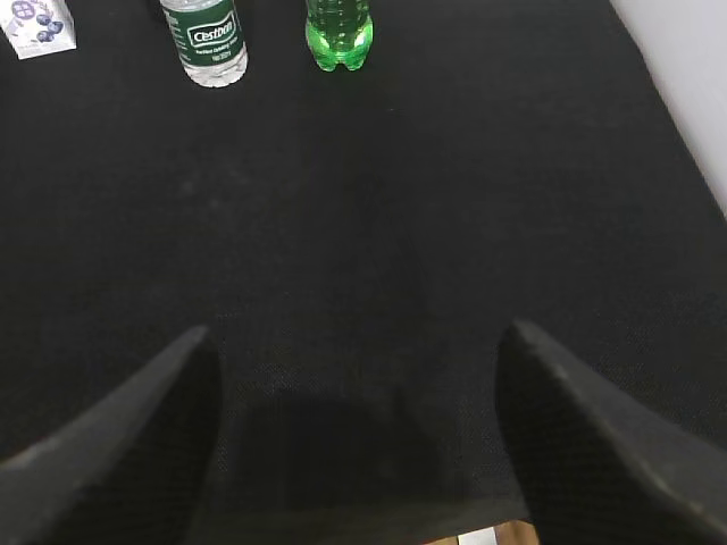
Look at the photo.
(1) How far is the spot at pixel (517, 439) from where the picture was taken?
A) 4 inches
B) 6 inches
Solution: A
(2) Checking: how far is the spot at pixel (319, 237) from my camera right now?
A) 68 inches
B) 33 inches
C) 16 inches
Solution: C
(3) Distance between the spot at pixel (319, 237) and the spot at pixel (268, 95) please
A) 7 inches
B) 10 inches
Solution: A
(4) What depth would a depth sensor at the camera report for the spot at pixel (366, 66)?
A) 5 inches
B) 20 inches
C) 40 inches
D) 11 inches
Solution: B
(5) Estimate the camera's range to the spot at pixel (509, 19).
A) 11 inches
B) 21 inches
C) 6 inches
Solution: B
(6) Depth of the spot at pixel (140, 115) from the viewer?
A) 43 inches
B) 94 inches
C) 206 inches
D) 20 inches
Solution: D
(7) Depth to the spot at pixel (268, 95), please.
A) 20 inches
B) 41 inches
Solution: A
